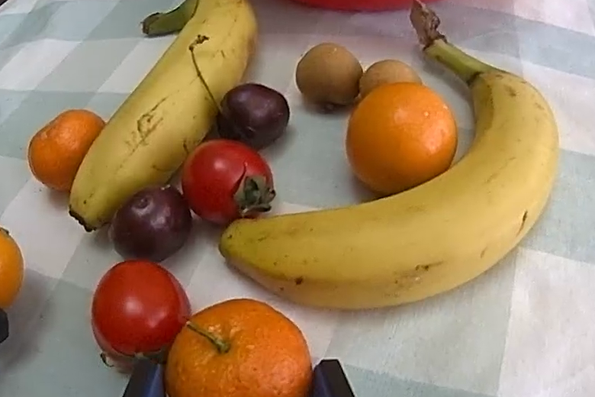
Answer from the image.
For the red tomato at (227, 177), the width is 0.029 meters.
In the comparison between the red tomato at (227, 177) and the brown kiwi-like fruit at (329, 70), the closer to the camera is the red tomato.
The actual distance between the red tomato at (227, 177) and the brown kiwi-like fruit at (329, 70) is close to 0.070 meters.
